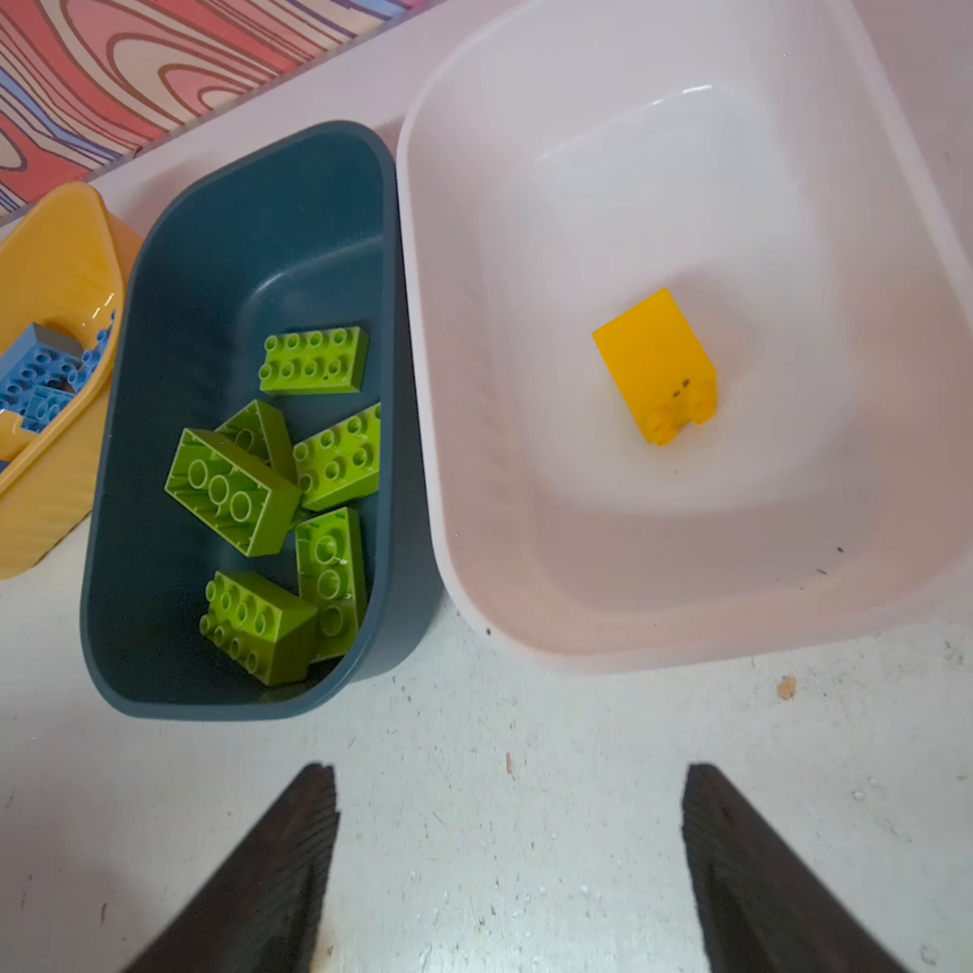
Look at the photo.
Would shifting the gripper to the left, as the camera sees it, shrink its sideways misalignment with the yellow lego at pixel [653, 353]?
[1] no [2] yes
[1]
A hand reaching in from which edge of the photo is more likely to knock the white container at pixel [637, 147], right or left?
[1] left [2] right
[2]
